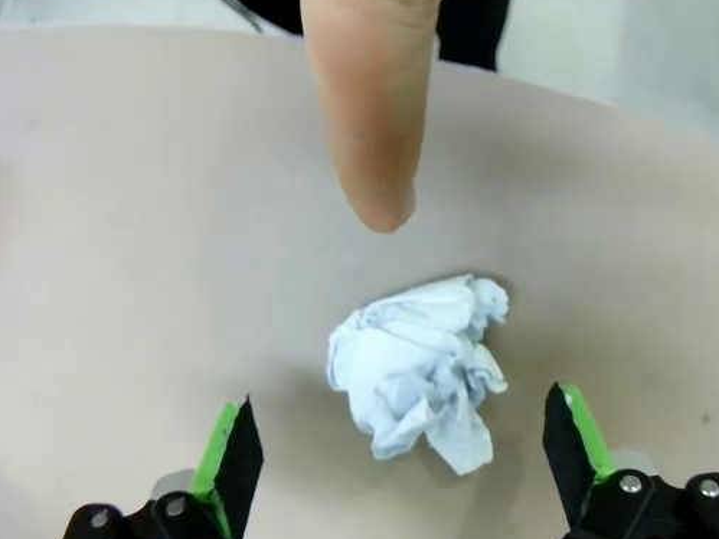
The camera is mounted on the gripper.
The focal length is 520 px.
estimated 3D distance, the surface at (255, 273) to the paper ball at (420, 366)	68 millimeters
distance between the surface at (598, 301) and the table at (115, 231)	177 millimeters
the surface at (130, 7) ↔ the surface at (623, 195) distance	1351 millimeters
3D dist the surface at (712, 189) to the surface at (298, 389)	160 millimeters
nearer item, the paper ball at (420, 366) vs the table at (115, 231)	the paper ball
